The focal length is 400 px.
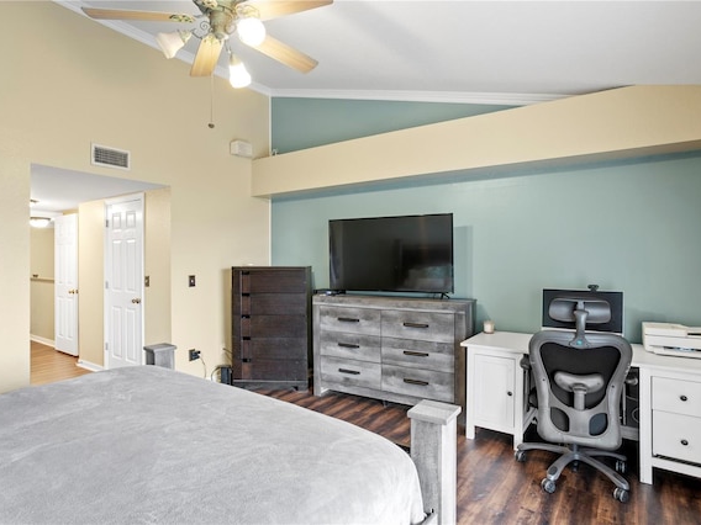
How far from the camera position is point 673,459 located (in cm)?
226

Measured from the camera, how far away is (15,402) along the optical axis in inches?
67.1

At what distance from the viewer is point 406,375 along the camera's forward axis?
3.38 m

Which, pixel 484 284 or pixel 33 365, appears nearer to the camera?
pixel 484 284

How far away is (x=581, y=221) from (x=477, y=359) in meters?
1.35

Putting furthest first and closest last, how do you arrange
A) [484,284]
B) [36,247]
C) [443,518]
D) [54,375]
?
[36,247] > [54,375] > [484,284] > [443,518]

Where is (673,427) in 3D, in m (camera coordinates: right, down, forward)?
(1.86, 0.95, 2.25)

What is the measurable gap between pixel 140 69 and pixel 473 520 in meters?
4.09

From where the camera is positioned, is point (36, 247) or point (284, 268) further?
point (36, 247)

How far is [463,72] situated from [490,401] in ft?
8.01

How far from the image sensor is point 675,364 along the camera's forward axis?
2271 mm

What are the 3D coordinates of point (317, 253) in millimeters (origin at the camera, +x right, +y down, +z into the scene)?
(-359, -102, 4419)

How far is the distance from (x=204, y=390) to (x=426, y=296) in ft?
7.67

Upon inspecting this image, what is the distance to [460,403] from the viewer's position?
3.12m

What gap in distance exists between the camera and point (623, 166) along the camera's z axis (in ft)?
9.46

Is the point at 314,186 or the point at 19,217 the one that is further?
the point at 314,186

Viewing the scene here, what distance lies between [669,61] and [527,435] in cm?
255

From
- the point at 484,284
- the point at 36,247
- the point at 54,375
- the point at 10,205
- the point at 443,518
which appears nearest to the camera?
the point at 443,518

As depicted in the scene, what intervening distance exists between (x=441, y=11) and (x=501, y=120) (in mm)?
1071

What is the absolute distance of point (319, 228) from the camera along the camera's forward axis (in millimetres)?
4399

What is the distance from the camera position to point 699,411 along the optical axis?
7.13 ft

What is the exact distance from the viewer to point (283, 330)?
3.94 metres

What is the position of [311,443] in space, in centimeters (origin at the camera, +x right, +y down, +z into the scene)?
(-12, 58, 128)
